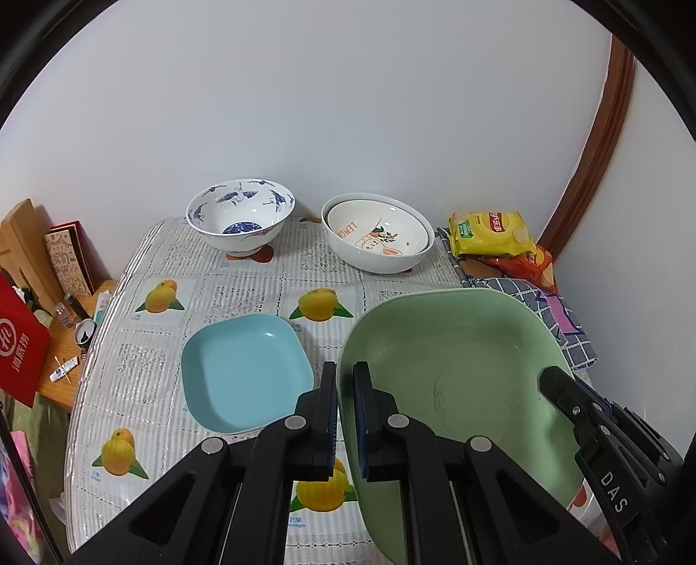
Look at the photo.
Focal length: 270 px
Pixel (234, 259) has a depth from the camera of 42.2 centimetres.
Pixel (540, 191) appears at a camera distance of 49.8 centimetres.
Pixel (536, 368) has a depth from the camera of 13.8 centimetres.
